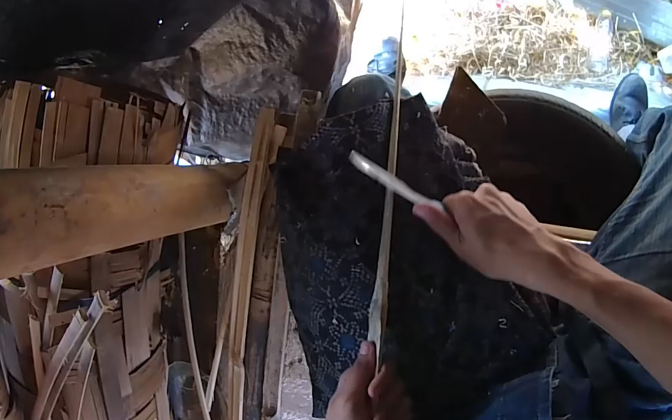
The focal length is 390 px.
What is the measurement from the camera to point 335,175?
392 mm

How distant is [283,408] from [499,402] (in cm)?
38.7

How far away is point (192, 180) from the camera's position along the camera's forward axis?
0.417 m

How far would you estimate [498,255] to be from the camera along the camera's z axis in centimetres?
30.7

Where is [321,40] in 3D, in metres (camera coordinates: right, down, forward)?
(-0.029, -0.265, 0.565)

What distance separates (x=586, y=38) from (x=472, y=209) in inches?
34.43

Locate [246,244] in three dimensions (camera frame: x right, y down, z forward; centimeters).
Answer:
(-12.5, 4.8, 52.4)

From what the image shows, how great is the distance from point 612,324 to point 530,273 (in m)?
0.086

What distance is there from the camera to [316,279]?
1.274ft

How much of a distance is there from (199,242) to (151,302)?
14.5cm

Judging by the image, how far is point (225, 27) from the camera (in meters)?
0.589

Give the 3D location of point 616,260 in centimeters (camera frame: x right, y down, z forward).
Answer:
(30.5, 6.2, 33.8)

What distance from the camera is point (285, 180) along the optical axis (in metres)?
0.422

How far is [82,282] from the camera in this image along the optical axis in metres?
0.372

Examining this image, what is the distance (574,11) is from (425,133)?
0.838m

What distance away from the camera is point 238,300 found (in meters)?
0.540

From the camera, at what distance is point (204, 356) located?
60.8 cm

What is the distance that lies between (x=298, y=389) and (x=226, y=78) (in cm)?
57.0
